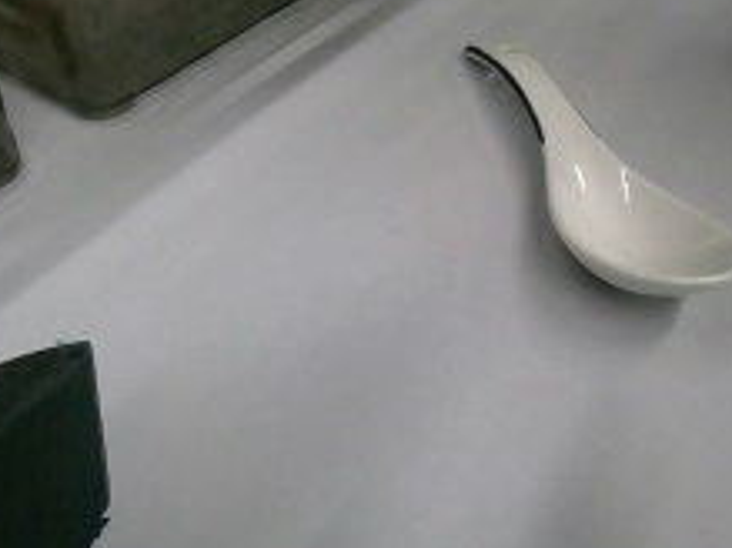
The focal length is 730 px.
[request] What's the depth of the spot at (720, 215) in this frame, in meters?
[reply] 0.213 meters
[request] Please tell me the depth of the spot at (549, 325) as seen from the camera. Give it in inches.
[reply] 7.1 inches
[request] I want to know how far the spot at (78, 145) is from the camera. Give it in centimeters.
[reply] 21.0 centimeters
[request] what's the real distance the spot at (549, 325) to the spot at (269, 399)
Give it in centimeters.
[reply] 7.2 centimeters
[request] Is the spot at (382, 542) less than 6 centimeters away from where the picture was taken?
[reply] no
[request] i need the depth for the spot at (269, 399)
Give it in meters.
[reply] 0.158 meters
